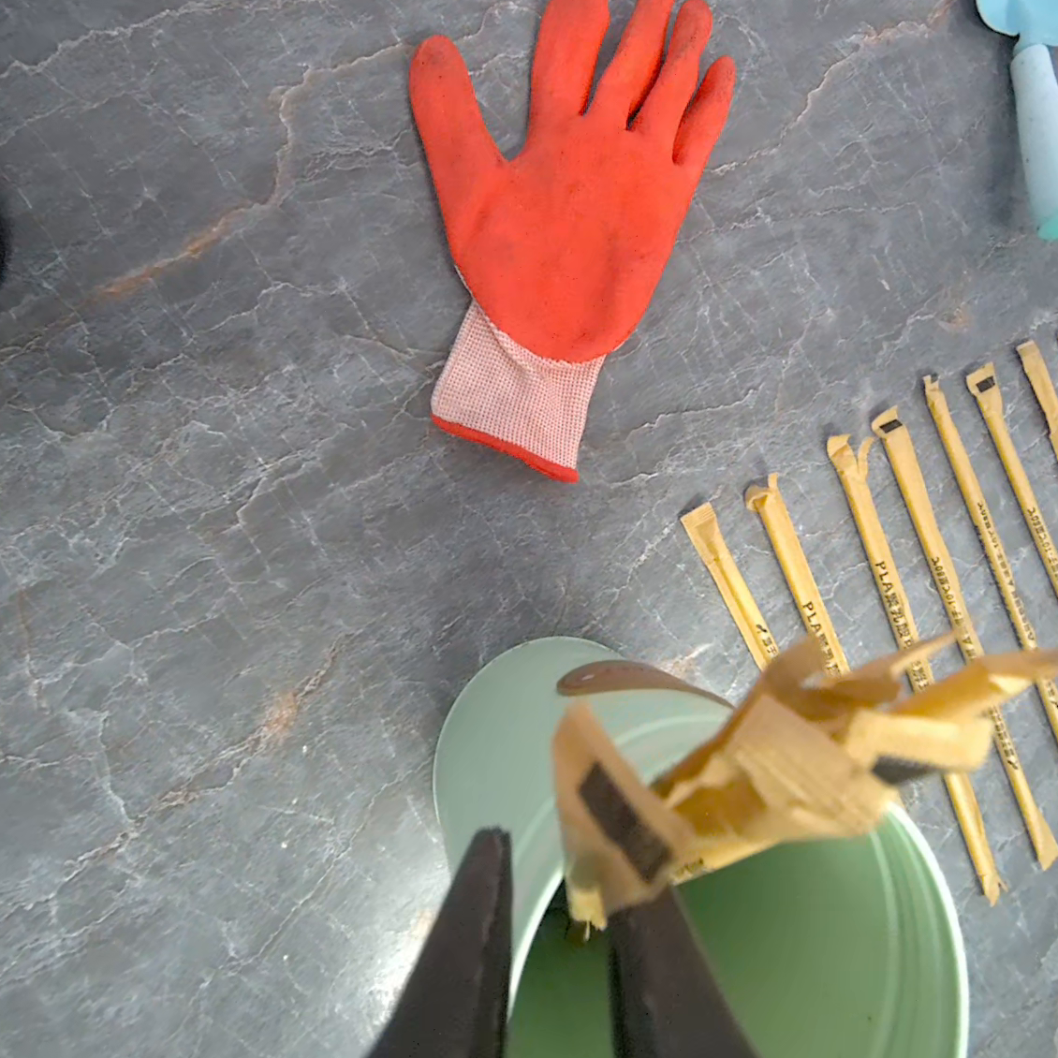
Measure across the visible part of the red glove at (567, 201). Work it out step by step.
True size: about 11.6 cm
Opposite edges: (422, 142), (672, 245)
Size in the image = sqrt((672 - 422)^2 + (245 - 142)^2) = 270 px
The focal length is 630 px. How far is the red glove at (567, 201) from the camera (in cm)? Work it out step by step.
Distance = focal length * true size / size in the image = 630 * 11.6 / 270 = 27.1 cm
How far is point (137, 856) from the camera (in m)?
0.23
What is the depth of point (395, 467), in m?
0.27
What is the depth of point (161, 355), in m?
0.25
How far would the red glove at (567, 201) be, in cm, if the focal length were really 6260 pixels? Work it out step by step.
Distance = focal length * true size / size in the image = 6260 * 11.6 / 270 = 268.9 cm
